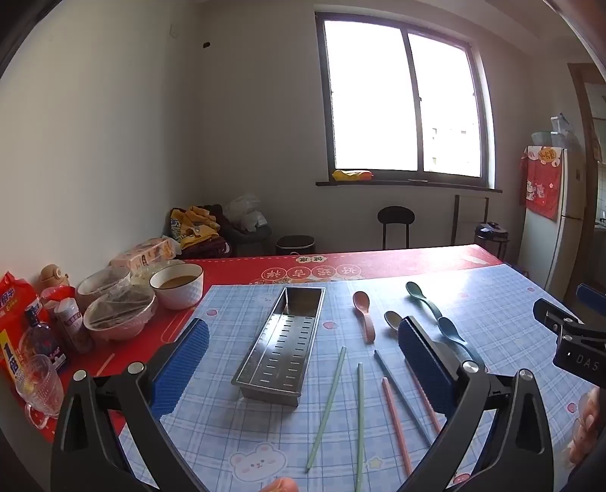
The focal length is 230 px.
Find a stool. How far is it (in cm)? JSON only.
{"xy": [289, 245], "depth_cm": 135.3}
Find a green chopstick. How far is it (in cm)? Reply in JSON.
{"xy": [341, 356], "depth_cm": 35.8}
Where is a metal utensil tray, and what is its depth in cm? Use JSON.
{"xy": [270, 374], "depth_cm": 32.8}
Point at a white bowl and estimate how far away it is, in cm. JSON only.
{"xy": [184, 296], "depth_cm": 48.8}
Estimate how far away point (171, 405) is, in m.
0.065
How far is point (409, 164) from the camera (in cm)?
148.8
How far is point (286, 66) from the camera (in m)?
1.166
